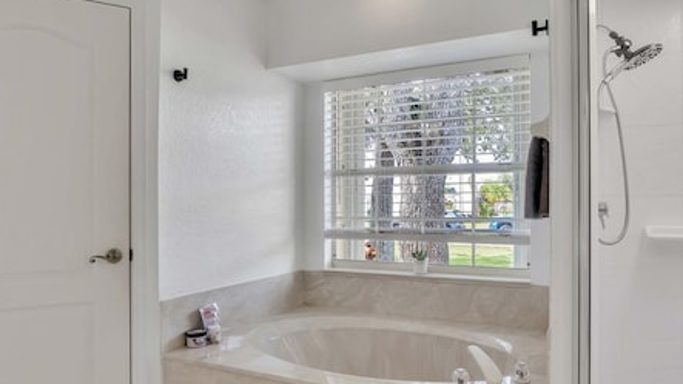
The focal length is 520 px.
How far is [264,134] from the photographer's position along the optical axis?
3161 millimetres

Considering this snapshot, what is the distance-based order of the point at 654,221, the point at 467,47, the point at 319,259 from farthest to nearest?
the point at 319,259 → the point at 467,47 → the point at 654,221

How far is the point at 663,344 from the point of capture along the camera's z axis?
7.14ft

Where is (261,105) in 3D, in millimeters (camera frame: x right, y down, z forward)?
(-467, -505, 3151)

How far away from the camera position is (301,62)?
3.08m

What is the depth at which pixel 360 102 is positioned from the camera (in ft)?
11.1

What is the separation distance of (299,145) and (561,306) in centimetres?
219

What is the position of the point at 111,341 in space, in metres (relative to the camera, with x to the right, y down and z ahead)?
(-1.02, 0.67, 2.37)

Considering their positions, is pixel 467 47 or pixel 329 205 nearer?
pixel 467 47

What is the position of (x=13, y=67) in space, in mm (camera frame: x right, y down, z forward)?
(-1323, -501, 2227)

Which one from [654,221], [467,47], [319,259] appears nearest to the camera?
[654,221]

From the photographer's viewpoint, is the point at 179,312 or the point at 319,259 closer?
the point at 179,312

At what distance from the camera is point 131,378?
7.90ft

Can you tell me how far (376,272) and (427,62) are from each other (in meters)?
1.29

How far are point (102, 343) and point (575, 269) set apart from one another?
6.54 feet

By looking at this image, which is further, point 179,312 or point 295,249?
point 295,249

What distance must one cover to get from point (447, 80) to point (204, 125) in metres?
1.40

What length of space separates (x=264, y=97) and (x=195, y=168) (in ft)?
2.38

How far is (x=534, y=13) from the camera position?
2.46m

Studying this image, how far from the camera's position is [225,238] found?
284cm

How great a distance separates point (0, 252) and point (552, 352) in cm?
215

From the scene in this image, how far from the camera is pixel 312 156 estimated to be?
11.4 feet

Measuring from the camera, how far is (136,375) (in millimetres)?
2411
